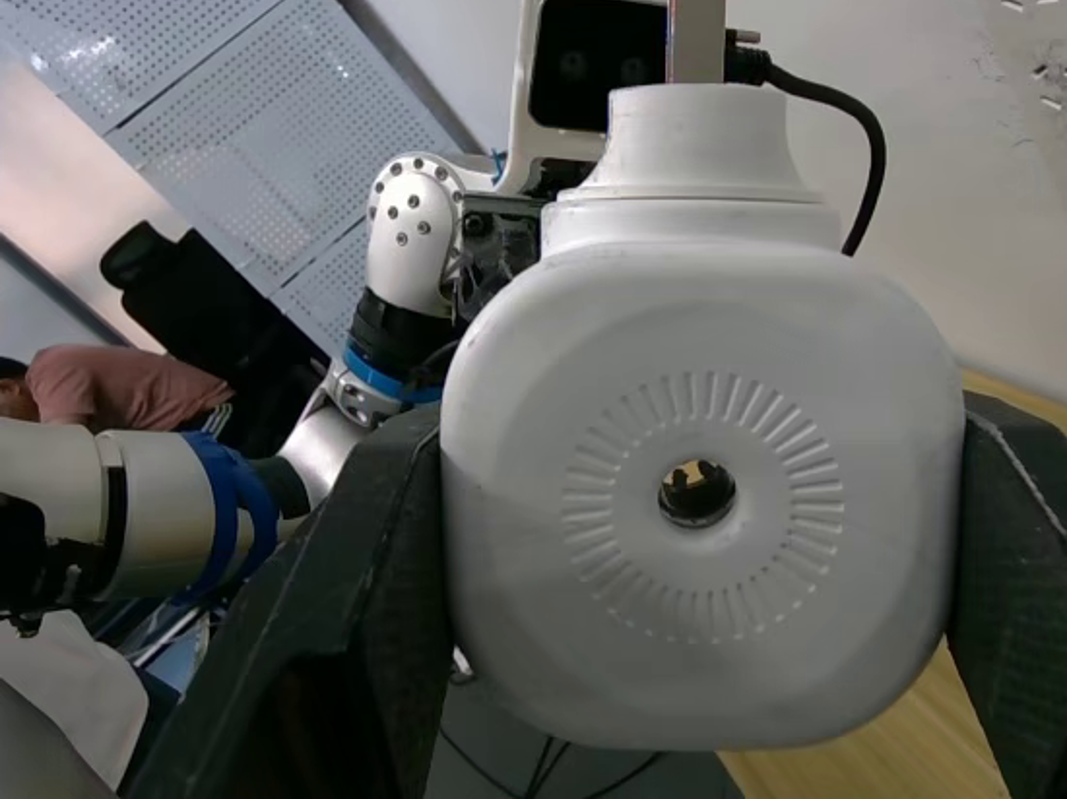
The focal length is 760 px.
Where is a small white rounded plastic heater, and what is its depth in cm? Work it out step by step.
Position in the image: (701, 435)
Endpoints: (703, 86), (703, 747)
Size in the image = 747 - 86 = 661 px
Real size ≈ 7.3 cm
Distance from the camera = focal length * real size / size in the image = 760 * 7.3 / 661 = 8.4 cm
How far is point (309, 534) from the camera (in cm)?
6.8
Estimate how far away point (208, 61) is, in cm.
128.9
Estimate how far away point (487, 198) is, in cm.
27.0
